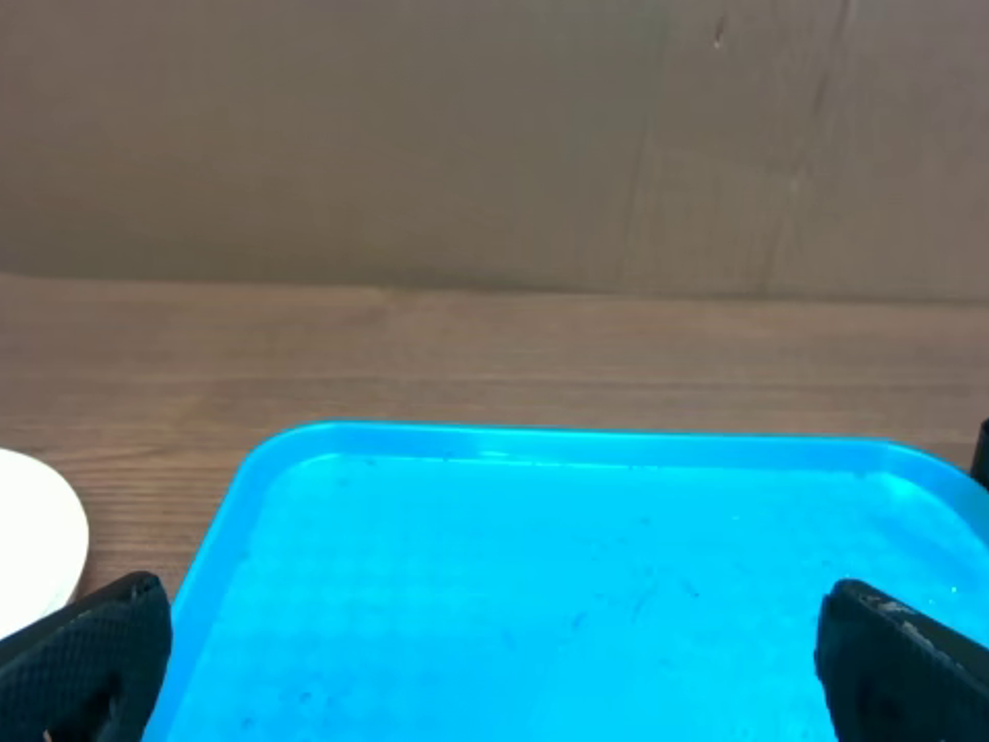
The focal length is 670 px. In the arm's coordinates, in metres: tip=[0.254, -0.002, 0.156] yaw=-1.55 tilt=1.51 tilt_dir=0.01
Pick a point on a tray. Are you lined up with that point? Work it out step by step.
Tray: pixel (466, 584)
Spot straight below the gripper: below the picture
Gap right in the picture ≈ -0.003 m
Gap up in the picture ≈ 0.153 m
Picture right, in the arm's axes = (cos(yaw), sin(yaw)) = (cos(-1.55), sin(-1.55)) = (0.021, -1.000)
Picture up, in the arm's axes = (-sin(yaw), cos(yaw)) = (1.000, 0.021)
Move = gap right · picture right + gap up · picture up = -0.003 · (0.021, -1.000) + 0.153 · (1.000, 0.021) = (0.153, 0.006) m
Target = tip + move = (0.254, -0.002) + (0.153, 0.006) = (0.407, 0.004) m
Distance to move = √(0.153² + 0.006²) = 0.153 m
Lined up (within 0.02 m)? 0.153 ≥ 0.02, so no
